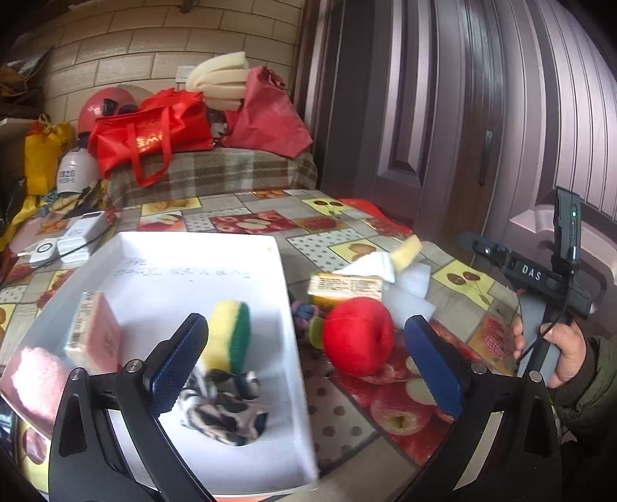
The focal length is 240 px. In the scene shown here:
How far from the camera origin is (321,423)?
143 mm

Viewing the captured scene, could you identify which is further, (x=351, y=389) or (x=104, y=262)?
(x=104, y=262)

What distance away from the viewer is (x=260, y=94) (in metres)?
0.65

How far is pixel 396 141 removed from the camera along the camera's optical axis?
2.557ft

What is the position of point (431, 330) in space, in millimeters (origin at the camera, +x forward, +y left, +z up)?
(89, -55, -34)

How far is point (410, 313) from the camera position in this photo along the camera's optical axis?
24.5cm

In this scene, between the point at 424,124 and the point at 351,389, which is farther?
the point at 424,124

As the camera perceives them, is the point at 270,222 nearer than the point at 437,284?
No

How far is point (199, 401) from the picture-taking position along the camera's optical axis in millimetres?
107

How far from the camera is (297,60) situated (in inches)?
33.54

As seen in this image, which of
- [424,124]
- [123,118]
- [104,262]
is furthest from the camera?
[424,124]

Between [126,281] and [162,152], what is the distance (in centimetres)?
48.3

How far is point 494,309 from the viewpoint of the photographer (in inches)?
11.01

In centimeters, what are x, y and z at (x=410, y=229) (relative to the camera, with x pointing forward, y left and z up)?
(79.9, -38.1, 8.3)

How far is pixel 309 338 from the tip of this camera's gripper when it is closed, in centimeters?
7.1

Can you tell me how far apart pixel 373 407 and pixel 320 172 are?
34.10 inches

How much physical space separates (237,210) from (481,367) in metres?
0.55

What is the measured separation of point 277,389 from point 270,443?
0.05 m

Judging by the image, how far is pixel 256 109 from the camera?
670mm

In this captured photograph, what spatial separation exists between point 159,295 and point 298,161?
0.68 m

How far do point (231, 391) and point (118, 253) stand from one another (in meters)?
0.29

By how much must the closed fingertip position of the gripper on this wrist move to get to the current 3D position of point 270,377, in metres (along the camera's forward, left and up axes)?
(0.044, 0.028, -0.067)

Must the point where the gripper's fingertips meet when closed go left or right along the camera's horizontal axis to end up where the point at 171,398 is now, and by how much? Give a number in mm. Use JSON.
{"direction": "left", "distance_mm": 49}

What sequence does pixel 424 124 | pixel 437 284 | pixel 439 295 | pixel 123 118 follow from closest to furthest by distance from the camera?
pixel 439 295, pixel 437 284, pixel 123 118, pixel 424 124

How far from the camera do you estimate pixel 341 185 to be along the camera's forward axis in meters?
0.96

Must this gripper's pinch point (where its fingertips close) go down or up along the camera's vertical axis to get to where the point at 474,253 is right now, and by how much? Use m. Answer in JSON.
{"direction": "up", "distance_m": 0.034}

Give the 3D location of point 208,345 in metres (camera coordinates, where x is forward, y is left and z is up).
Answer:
(0.149, 0.069, -0.065)
